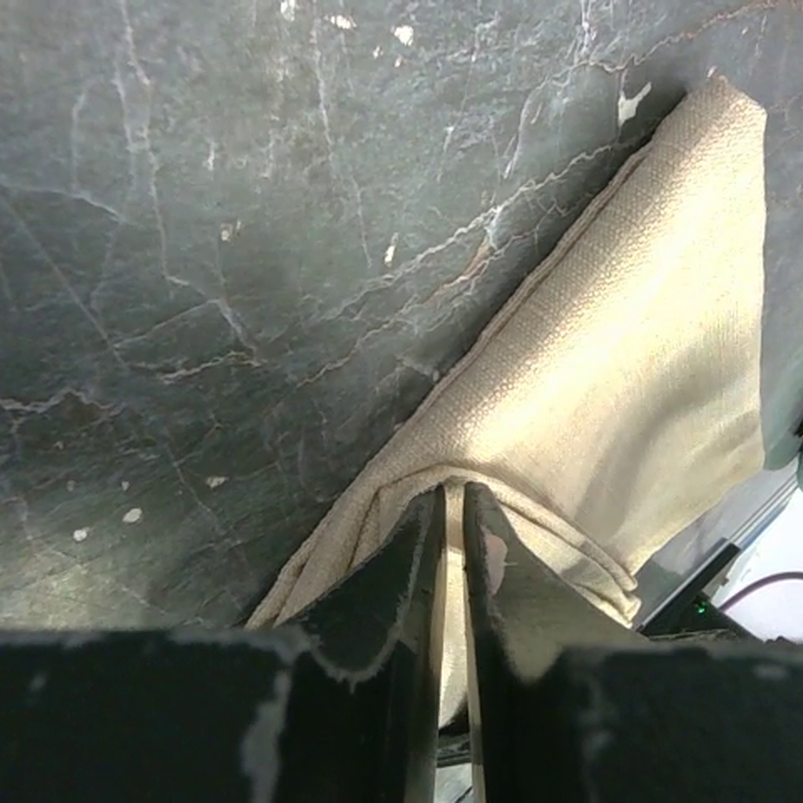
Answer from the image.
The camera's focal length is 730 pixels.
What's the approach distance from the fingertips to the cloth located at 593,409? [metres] 0.040 metres
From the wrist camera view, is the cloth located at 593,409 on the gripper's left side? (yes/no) no
